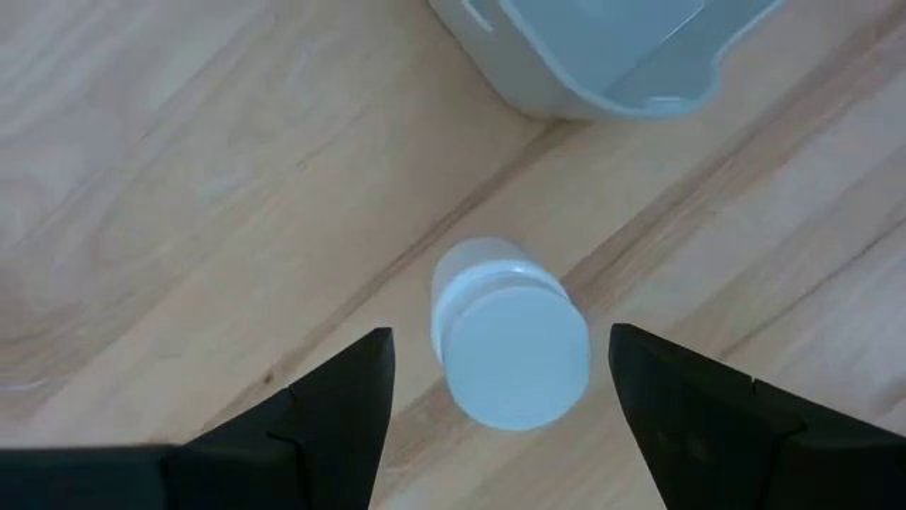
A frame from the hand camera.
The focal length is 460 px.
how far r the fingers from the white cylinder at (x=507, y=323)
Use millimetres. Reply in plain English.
From the fingertips, the distance to the white cylinder at (x=507, y=323) comes to 6 mm.
